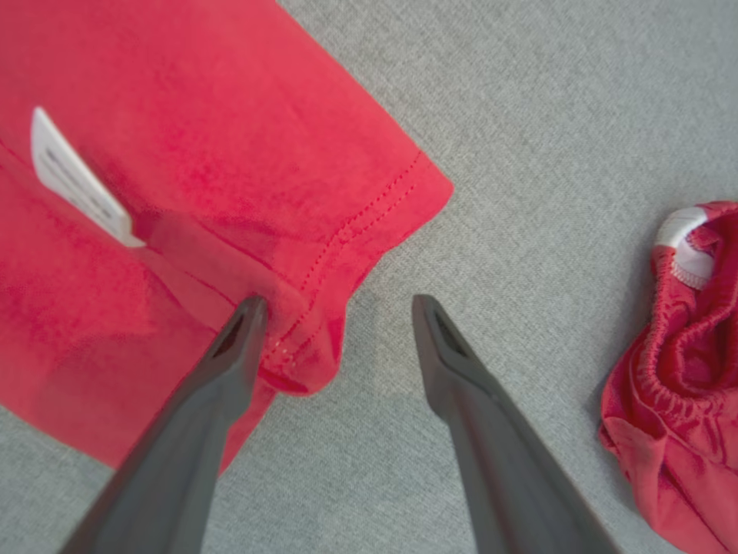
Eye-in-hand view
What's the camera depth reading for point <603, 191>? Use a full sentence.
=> In this image, the depth of point <603, 191> is roughly 7.1 in.
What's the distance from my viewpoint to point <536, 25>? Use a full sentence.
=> The camera depth at point <536, 25> is 6.2 in.
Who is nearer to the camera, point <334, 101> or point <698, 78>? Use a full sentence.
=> Of point <334, 101> and point <698, 78>, the shallower in depth is point <334, 101>.
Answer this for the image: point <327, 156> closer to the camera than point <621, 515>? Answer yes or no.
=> Yes.
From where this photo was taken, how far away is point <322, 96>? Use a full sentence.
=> From where the picture was taken, point <322, 96> is about 4.2 in away.
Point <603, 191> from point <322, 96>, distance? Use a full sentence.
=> Taking depth into account, point <603, 191> and point <322, 96> are 5.4 in apart.
